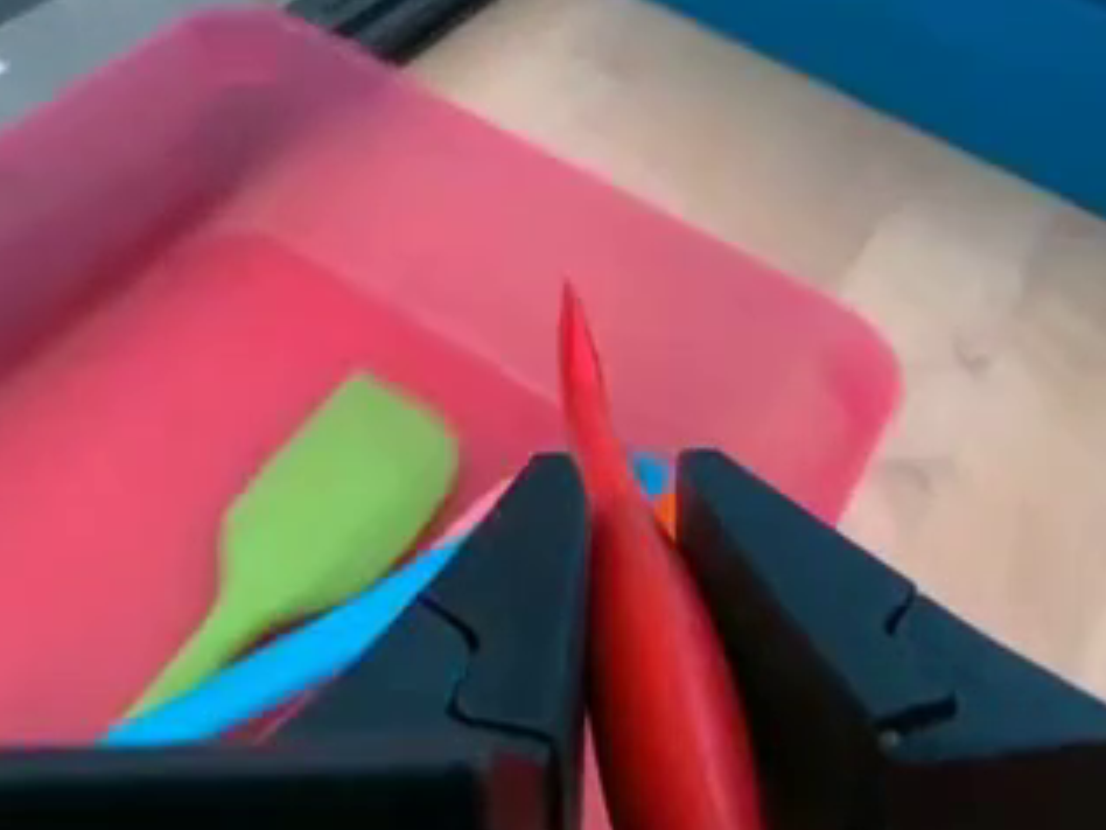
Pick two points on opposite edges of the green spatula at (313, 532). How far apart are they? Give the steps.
Real span ~ 9.0 cm
Opposite edges: (157, 709), (424, 408)
Span in the image = sqrt((424 - 157)**2 + (709 - 408)**2) = 402 px
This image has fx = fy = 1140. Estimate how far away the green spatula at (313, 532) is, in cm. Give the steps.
Depth = focal length * real span / span in the image = 1140 * 9.0 / 402 = 25.5 cm
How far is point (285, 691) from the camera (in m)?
0.21
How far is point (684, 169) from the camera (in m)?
0.36
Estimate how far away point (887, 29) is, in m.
0.38
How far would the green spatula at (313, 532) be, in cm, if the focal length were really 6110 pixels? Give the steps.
Depth = focal length * real span / span in the image = 6110 * 9.0 / 402 = 136.8 cm
